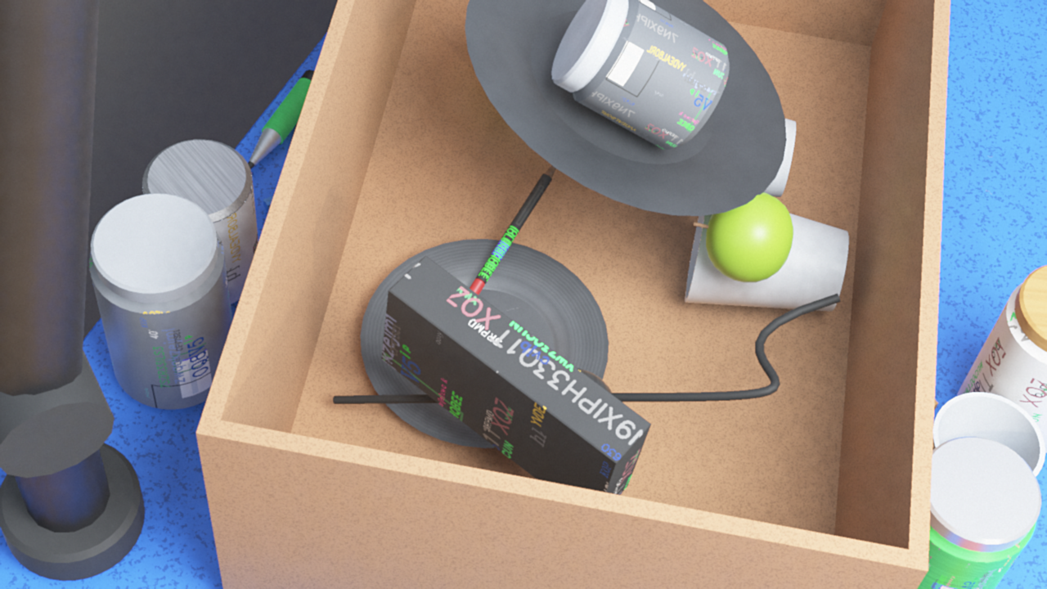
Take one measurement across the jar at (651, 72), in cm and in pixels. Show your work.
True size ≈ 11.2 cm
Endpoints: (569, 27), (714, 107)
Size in pixels = sqrt((714 - 569)^2 + (107 - 27)^2) = 166 px
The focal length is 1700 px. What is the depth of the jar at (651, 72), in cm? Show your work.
Depth = focal length * true size / size in pixels = 1700 * 11.2 / 166 = 114.7 cm
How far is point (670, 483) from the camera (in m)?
1.17
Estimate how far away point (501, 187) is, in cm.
130.9
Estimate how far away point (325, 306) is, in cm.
122.4
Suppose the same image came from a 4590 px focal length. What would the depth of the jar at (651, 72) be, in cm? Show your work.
Depth = focal length * true size / size in pixels = 4590 * 11.2 / 166 = 309.7 cm
